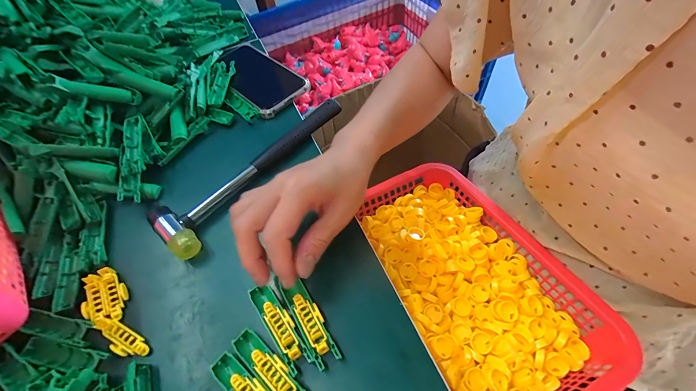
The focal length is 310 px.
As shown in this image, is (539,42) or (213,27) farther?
(213,27)

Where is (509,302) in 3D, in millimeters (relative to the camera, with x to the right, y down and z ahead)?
(161, 107, 312)

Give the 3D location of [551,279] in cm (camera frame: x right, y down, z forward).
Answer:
(20.8, 8.6, 32.0)

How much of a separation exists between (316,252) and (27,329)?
257mm

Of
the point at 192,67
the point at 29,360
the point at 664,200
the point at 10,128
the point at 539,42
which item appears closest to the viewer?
the point at 664,200

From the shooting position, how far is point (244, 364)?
0.776ft

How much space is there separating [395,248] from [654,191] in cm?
23.0

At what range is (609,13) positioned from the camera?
6.38 inches

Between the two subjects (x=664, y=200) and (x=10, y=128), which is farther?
(x=10, y=128)

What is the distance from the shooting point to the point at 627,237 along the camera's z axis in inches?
9.86

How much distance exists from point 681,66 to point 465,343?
0.859 feet

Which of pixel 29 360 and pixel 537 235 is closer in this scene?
pixel 29 360

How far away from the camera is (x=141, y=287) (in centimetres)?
28.7

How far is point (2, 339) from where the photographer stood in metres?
0.25

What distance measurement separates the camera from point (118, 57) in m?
0.37

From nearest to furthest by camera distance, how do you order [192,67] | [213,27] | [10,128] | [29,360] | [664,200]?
[664,200]
[29,360]
[10,128]
[192,67]
[213,27]

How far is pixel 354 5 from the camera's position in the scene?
125.8 cm

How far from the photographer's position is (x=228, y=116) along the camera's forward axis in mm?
389

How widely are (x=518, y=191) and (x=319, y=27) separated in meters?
1.13

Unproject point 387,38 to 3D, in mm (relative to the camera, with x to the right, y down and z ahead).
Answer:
(175, -692, 1370)

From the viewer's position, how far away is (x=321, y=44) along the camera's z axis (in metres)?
1.27

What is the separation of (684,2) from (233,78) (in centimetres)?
42.2

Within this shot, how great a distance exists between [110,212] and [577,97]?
0.42m
